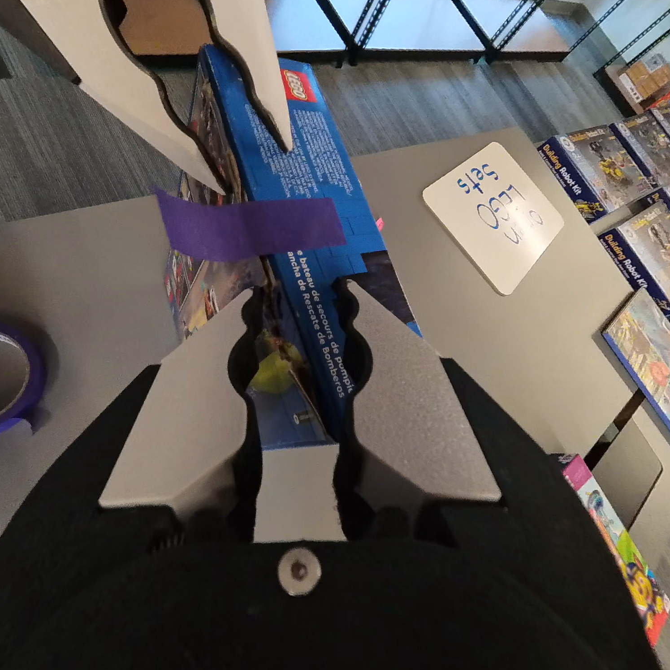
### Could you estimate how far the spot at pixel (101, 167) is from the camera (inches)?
about 44.2 inches

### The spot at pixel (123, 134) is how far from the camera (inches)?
about 46.8 inches

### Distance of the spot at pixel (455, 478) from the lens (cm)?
about 7.0 centimeters

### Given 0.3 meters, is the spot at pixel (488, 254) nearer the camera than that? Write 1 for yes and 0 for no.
0

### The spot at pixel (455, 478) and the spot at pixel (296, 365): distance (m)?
about 0.087 meters

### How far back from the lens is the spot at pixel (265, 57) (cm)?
about 13.4 centimeters

